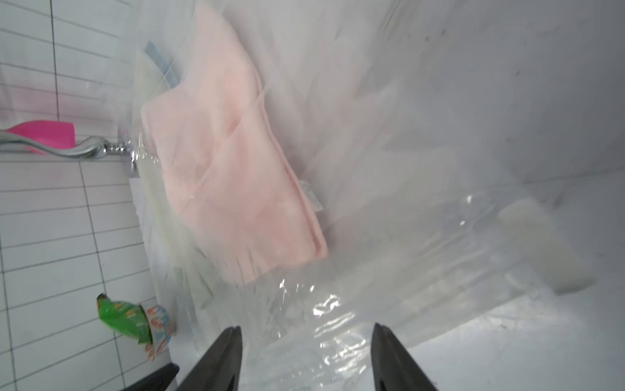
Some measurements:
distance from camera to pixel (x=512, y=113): 13 cm.
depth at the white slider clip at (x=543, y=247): 13 cm.
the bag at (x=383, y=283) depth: 19 cm.
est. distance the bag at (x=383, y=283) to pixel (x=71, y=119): 90 cm.
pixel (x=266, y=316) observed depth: 31 cm.
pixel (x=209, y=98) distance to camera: 29 cm.
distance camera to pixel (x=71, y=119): 66 cm.
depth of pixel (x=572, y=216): 12 cm.
